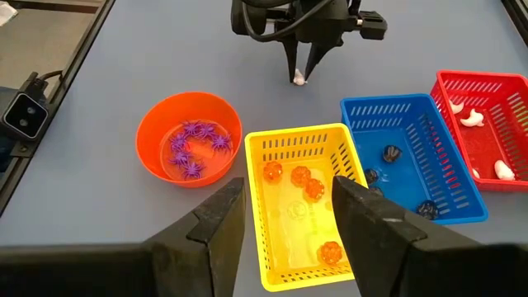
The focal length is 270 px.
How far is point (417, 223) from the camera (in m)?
0.066
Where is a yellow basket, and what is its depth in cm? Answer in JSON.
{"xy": [280, 144], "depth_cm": 30.5}
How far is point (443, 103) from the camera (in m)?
0.325
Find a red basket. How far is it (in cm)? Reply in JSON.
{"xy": [487, 124], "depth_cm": 36.4}
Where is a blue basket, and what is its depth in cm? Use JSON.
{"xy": [388, 111], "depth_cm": 33.3}
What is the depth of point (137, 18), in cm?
46.5
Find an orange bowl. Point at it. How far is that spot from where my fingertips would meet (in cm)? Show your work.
Where the fingertips would meet: pixel (288, 195), depth ≈ 10.9 cm
Orange bowl: pixel (153, 124), depth ≈ 32.1 cm
Ahead = object depth − fingertip depth = 32.1 − 10.9 = 21.2 cm
Right of the fingertips ≈ -14.1 cm
Down from the fingertips ≈ -4.9 cm
Distance = √(ahead² + right² + down²) = √(21.2² + (-14.1)² + (-4.9)²) = 25.9 cm
